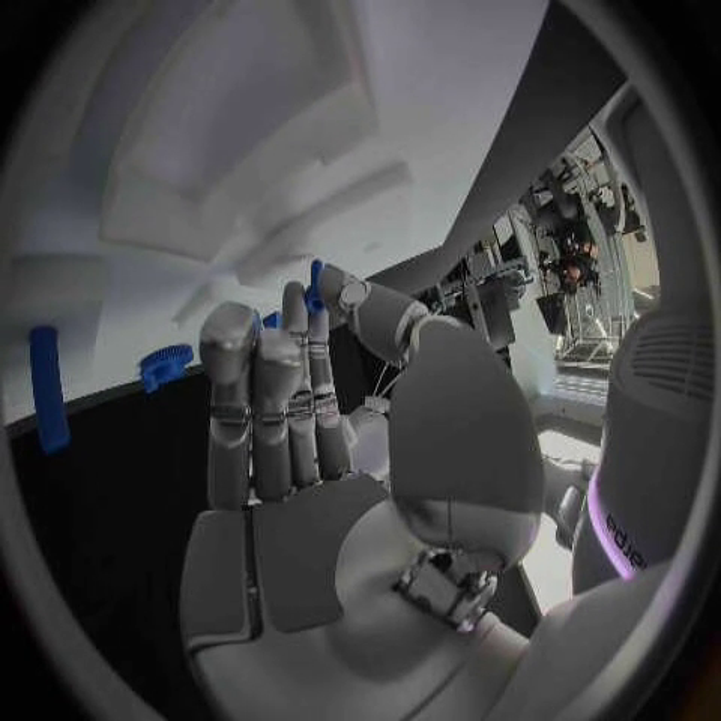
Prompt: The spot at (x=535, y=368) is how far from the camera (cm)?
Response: around 259.5 centimetres

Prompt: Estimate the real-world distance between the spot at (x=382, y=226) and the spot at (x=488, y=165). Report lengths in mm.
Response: around 82 millimetres

